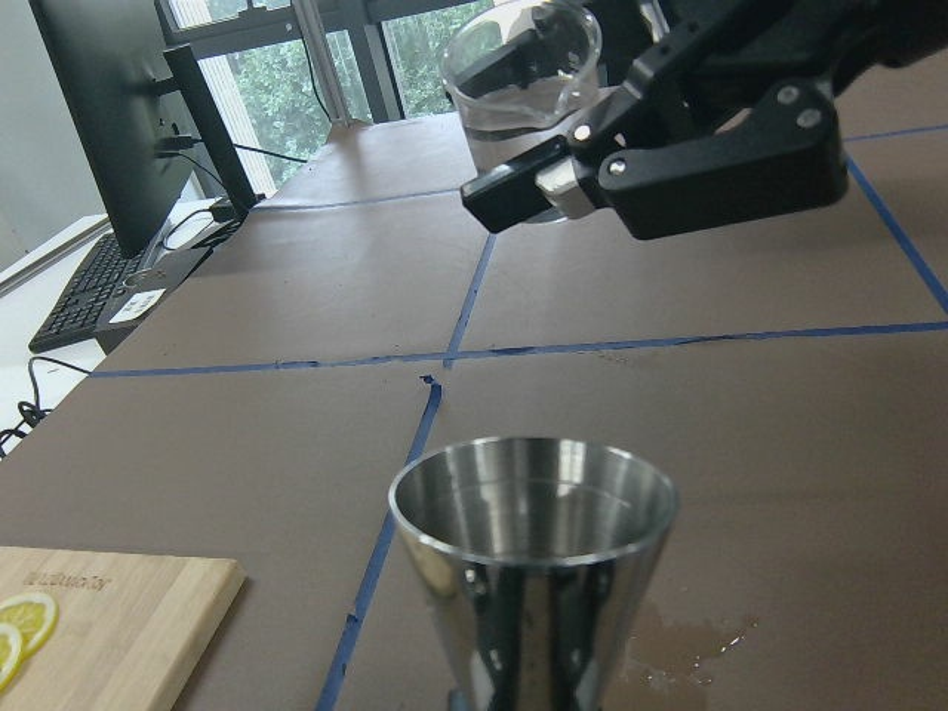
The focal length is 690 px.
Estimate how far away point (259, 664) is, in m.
0.393
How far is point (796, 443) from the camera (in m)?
0.452
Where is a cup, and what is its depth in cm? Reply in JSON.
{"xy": [514, 606], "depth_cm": 19.4}
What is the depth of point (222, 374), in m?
0.663
